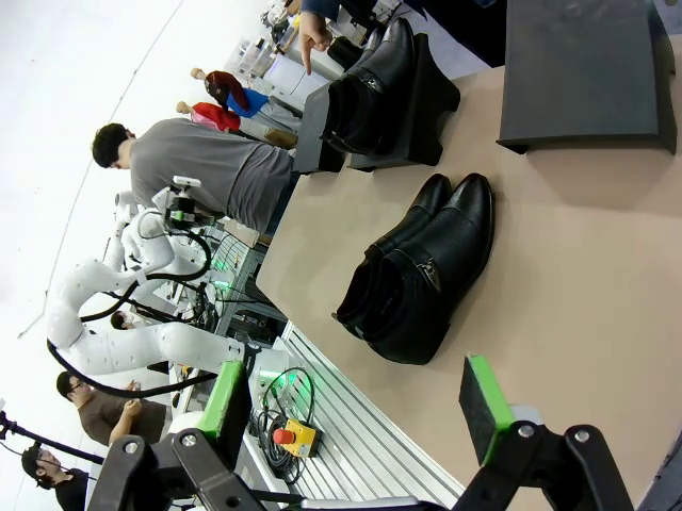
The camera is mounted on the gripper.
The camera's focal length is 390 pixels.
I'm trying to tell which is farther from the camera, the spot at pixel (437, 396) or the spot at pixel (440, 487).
spot at pixel (440, 487)
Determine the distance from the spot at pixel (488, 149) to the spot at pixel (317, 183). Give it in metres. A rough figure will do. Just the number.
0.65
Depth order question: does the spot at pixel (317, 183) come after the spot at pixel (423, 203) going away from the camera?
yep
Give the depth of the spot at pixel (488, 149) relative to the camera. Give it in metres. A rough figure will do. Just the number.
0.54
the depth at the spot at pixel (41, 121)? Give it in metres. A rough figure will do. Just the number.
2.55
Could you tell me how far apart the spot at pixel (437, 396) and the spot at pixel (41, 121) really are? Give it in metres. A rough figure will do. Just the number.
3.81
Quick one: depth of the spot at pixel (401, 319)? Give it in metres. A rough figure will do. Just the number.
0.45
